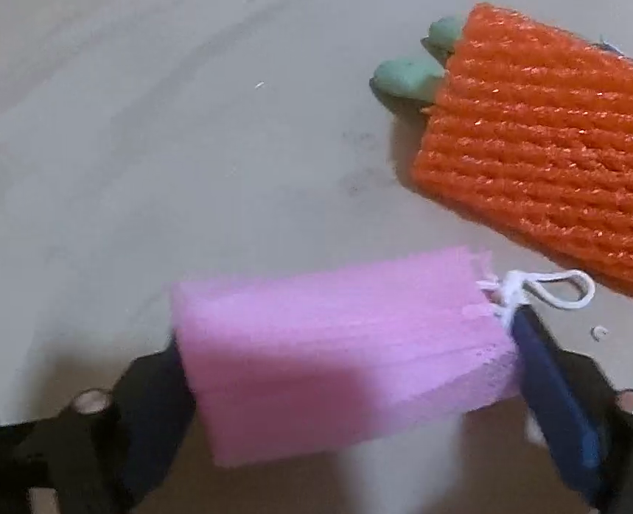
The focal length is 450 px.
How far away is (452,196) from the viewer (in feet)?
0.470

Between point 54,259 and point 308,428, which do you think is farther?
point 54,259

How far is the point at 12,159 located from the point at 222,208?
10.3cm

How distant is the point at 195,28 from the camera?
206 mm

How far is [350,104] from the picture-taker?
17.4 cm

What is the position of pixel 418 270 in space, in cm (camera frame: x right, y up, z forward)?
(2.5, -0.4, 10.9)

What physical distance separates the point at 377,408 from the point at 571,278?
3.33 inches

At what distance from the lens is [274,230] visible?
0.470 ft

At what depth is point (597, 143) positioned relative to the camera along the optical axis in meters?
0.114

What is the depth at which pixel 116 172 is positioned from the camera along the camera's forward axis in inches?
6.13

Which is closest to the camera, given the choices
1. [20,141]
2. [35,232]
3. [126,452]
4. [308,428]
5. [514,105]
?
[126,452]

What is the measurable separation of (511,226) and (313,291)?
7.5 cm

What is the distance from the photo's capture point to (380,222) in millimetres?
145

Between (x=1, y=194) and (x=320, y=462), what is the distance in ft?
0.504

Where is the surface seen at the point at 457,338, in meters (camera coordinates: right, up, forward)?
(0.031, -0.019, 0.098)

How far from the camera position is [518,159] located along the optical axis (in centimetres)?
12.7

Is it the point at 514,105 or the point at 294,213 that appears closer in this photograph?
the point at 514,105

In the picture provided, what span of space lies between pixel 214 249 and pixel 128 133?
0.069 m

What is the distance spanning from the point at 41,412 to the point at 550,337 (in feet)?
0.452

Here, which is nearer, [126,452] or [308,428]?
[126,452]

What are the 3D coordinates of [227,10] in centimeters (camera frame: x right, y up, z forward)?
(-5.1, 13.0, 21.4)

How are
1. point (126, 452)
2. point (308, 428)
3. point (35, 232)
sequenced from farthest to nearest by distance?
point (35, 232) → point (308, 428) → point (126, 452)

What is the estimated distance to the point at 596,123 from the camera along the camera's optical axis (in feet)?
0.367
